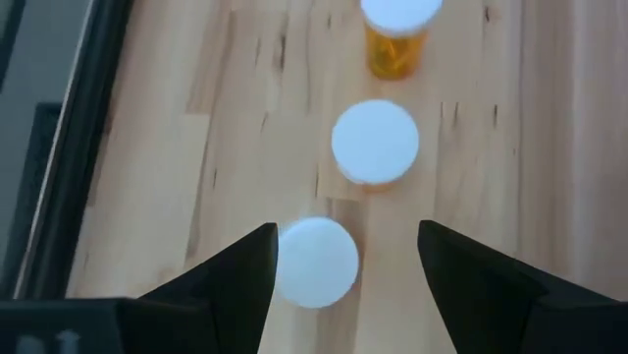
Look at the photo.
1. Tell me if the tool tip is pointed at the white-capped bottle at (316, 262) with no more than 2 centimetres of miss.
no
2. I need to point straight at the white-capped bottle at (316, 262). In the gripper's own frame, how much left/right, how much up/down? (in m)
left by 0.011 / down by 0.036
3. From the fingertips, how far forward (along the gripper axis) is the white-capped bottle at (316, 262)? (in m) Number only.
0.038
